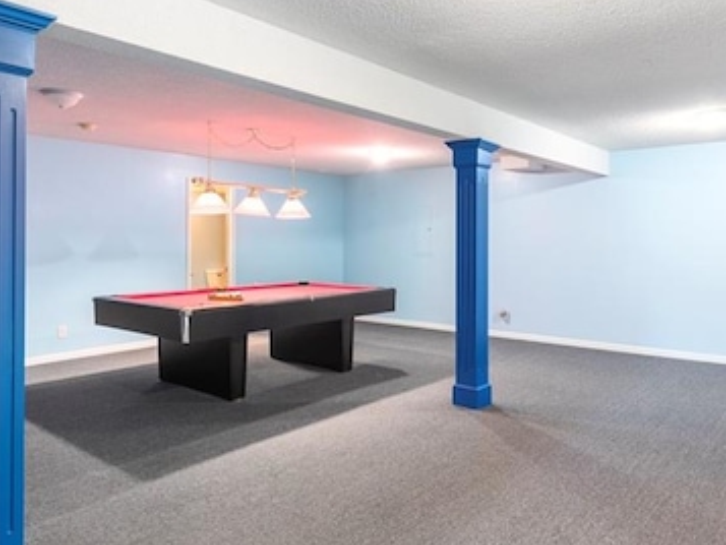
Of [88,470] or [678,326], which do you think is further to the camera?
[678,326]

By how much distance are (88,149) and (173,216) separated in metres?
1.21

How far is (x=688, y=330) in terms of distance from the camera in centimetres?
636

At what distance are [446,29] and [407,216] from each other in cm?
580

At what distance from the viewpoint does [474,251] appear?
4.55m

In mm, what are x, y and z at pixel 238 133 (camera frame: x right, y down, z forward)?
(-1131, -1281, 5571)

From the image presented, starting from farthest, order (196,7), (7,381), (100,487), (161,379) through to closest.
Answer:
(161,379) > (100,487) > (196,7) > (7,381)

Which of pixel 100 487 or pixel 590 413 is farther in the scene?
pixel 590 413

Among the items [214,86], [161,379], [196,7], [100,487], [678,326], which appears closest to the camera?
[196,7]

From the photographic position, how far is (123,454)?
11.9 ft

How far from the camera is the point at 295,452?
366cm

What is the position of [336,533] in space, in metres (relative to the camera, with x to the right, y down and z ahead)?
(-0.11, 1.10, 2.67)

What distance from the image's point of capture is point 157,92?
402 cm

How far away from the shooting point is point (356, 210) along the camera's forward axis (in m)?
9.26

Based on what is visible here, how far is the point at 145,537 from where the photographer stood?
2.64 m

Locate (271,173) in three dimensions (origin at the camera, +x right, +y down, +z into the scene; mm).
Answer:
(-1233, -1345, 8264)

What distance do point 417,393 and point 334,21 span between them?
3.14m

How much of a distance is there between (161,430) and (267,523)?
1557 millimetres

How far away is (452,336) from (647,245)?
2513 mm

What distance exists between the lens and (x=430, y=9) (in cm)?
261

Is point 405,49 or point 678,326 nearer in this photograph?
point 405,49

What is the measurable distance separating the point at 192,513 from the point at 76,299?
161 inches

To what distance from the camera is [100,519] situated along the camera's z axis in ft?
9.22
